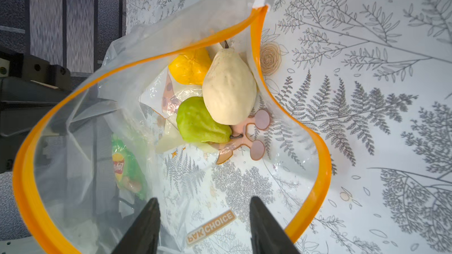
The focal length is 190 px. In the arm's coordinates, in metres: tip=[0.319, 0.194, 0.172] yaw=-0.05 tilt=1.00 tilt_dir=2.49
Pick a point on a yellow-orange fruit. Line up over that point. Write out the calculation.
Yellow-orange fruit: pixel (189, 70)
Going straight down, the gripper lands at: (319, 159)
Error right in the picture ≈ -0.170 m
Error up in the picture ≈ 0.100 m
Picture right, in the arm's axes = (cos(yaw), sin(yaw)) = (cos(-0.05), sin(-0.05)) = (0.999, -0.050)
Picture up, in the arm's axes = (-sin(yaw), cos(yaw)) = (0.050, 0.999)
Move = error right × picture right + error up × picture up = -0.170 × (0.999, -0.050) + 0.100 × (0.050, 0.999) = (-0.165, 0.108) m
Target = tip + move = (0.319, 0.194) + (-0.165, 0.108) = (0.154, 0.302) m
Distance to move = √((-0.165)² + 0.108²) = 0.197 m
Lined up to begin with (within 0.02 m)? 0.197 ≥ 0.02, so no
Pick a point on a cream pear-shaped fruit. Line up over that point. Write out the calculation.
Cream pear-shaped fruit: pixel (230, 87)
Going straight down, the gripper lands at: (319, 159)
Error right in the picture ≈ -0.077 m
Error up in the picture ≈ 0.067 m
Picture right, in the arm's axes = (cos(yaw), sin(yaw)) = (cos(-0.05), sin(-0.05)) = (0.999, -0.050)
Picture up, in the arm's axes = (-sin(yaw), cos(yaw)) = (0.050, 0.999)
Move = error right × picture right + error up × picture up = -0.077 × (0.999, -0.050) + 0.067 × (0.050, 0.999) = (-0.074, 0.071) m
Target = tip + move = (0.319, 0.194) + (-0.074, 0.071) = (0.245, 0.265) m
Distance to move = √((-0.074)² + 0.071²) = 0.103 m
Lined up to begin with (within 0.02 m)? 0.103 ≥ 0.02, so no
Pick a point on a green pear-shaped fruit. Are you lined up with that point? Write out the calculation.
Green pear-shaped fruit: pixel (201, 121)
Going straight down, the gripper lands at: (319, 159)
Error right in the picture ≈ -0.145 m
Error up in the picture ≈ 0.026 m
Picture right, in the arm's axes = (cos(yaw), sin(yaw)) = (cos(-0.05), sin(-0.05)) = (0.999, -0.050)
Picture up, in the arm's axes = (-sin(yaw), cos(yaw)) = (0.050, 0.999)
Move = error right × picture right + error up × picture up = -0.145 × (0.999, -0.050) + 0.026 × (0.050, 0.999) = (-0.144, 0.033) m
Target = tip + move = (0.319, 0.194) + (-0.144, 0.033) = (0.175, 0.227) m
Distance to move = √((-0.144)² + 0.033²) = 0.148 m
Lined up (within 0.02 m)? 0.148 ≥ 0.02, so no
